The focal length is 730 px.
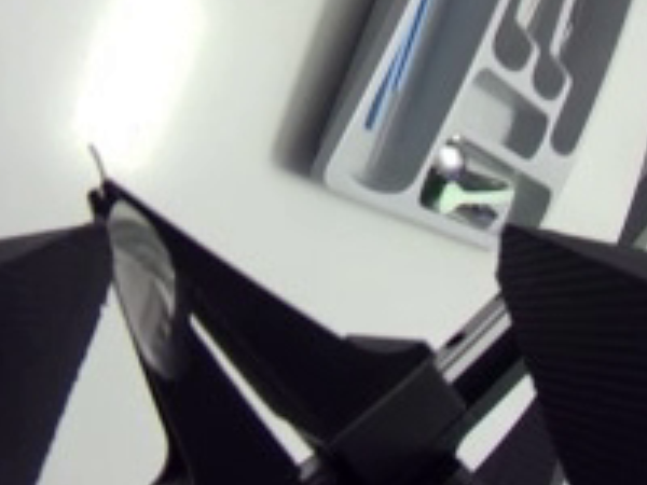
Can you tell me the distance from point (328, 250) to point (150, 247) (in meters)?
0.355

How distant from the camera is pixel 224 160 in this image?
42.1 cm

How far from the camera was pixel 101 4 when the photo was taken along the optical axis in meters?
0.336

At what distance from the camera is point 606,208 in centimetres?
81.9

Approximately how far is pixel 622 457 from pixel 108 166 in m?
0.331

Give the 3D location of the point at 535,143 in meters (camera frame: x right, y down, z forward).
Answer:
(0.175, -0.076, 0.584)

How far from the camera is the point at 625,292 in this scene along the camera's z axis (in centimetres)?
8.0

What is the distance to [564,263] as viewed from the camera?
0.095 m

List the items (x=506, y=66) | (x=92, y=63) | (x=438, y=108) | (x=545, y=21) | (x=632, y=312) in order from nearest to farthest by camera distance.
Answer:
(x=632, y=312) → (x=92, y=63) → (x=438, y=108) → (x=506, y=66) → (x=545, y=21)

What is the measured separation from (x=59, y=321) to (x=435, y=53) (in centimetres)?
43.8

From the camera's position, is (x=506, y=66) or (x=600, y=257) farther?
(x=506, y=66)

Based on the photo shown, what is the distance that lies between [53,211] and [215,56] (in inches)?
4.85

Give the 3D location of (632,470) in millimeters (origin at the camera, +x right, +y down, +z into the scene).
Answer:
(36, 29, 80)

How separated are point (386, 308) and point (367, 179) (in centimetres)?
12.5

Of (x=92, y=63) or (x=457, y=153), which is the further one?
(x=457, y=153)

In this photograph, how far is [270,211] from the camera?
1.509 feet

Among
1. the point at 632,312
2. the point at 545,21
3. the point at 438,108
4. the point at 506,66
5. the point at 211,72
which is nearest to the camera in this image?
the point at 632,312

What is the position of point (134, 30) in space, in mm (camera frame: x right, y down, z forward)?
(-97, -105, 353)

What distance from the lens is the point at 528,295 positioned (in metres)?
0.107

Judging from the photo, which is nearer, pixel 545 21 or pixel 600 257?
pixel 600 257

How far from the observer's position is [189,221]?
420mm

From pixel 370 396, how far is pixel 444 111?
0.358 meters

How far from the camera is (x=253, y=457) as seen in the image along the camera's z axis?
0.150m
